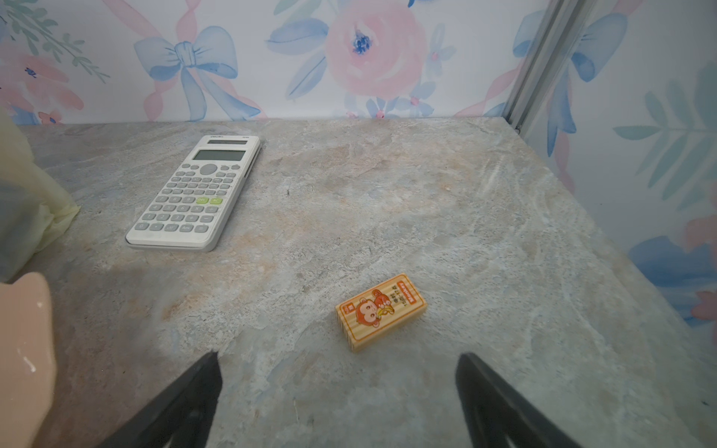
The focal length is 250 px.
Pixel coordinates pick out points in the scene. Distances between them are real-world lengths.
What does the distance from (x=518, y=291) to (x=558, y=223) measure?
0.323 ft

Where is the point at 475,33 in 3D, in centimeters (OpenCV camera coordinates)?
(19.0, -24.8, 34.8)

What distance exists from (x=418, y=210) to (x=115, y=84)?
1.592 ft

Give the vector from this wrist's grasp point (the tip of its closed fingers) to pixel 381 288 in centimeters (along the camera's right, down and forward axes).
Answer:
(3.2, -0.5, 9.3)

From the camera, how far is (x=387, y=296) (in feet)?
0.600

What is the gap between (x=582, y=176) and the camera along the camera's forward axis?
1.042ft

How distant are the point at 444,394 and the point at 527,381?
0.179 ft

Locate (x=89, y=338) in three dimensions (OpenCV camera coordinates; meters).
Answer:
(-0.180, 0.077, 0.181)

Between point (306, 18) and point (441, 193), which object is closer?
point (441, 193)

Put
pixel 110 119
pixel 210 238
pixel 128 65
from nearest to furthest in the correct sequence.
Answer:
pixel 210 238 → pixel 128 65 → pixel 110 119

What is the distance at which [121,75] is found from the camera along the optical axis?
0.381 metres

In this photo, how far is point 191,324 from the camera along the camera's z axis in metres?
0.187

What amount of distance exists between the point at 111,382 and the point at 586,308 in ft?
1.110

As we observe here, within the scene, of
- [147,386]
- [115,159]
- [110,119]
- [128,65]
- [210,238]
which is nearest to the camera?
[147,386]

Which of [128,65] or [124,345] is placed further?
[128,65]

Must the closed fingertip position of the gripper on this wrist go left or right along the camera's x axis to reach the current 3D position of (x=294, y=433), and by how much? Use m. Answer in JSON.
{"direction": "left", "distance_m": 0.025}

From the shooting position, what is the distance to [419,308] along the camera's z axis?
0.581ft

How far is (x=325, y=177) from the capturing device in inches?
11.62

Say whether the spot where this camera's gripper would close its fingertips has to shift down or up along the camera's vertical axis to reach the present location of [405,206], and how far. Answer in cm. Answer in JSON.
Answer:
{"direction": "up", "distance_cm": 6.8}

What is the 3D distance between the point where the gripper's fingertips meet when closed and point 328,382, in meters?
0.081

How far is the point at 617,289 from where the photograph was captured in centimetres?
19.9

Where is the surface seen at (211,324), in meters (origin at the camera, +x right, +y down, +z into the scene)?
(-0.094, 0.069, 0.187)

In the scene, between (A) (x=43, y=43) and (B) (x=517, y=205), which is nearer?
(B) (x=517, y=205)

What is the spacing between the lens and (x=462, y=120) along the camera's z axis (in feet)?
1.234

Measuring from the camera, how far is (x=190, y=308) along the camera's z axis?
195 mm

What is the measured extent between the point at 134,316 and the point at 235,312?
0.251 ft

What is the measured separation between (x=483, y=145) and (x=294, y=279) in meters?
0.298
